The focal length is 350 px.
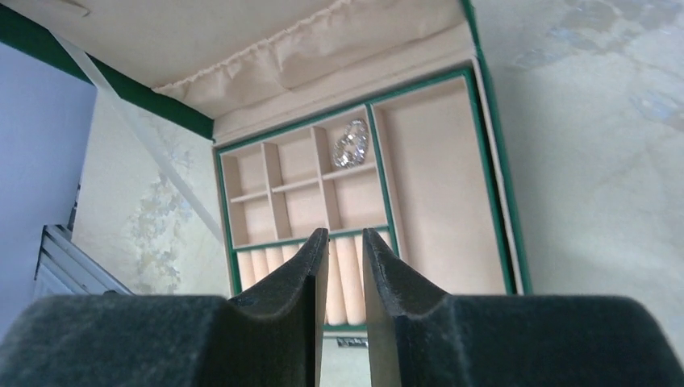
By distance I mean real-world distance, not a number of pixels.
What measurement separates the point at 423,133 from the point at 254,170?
15.0 centimetres

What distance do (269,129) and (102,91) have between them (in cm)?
11.2

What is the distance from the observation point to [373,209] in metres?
0.25

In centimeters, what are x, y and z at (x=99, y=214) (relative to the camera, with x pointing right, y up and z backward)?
(-35.8, -2.1, -49.9)

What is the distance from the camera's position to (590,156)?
8.98 inches

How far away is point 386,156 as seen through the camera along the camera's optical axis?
0.24 meters

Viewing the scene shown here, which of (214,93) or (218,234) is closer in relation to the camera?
(214,93)

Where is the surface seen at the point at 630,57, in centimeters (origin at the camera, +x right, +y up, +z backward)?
(17.8, 8.9, -21.8)

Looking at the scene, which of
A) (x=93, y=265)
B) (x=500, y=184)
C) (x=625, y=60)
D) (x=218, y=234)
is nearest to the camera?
(x=500, y=184)

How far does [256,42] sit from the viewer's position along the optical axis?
0.720ft

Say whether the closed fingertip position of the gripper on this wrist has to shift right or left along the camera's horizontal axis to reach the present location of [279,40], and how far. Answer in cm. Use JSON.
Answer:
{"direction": "left", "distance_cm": 4.1}

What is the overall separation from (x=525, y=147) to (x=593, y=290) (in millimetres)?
105

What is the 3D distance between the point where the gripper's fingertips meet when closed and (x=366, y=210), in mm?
107

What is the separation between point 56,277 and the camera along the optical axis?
0.54 meters

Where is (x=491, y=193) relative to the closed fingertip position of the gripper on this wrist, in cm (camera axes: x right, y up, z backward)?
(8.4, 1.8, -5.2)

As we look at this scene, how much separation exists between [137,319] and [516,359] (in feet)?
0.11

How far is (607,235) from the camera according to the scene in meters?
0.22

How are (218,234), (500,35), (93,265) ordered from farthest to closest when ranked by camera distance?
(93,265) → (218,234) → (500,35)

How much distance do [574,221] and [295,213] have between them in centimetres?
20.2

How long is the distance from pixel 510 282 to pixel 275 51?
200 mm

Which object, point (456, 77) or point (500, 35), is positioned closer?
point (456, 77)

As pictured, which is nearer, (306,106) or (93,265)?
(306,106)

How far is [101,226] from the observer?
49.6 centimetres

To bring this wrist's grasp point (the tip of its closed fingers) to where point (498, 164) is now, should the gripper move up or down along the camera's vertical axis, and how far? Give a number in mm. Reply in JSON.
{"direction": "up", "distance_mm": 34}

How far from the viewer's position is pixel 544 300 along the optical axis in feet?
0.11

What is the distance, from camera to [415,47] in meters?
0.22

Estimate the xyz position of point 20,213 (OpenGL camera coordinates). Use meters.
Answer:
(-0.504, -0.021, -0.532)
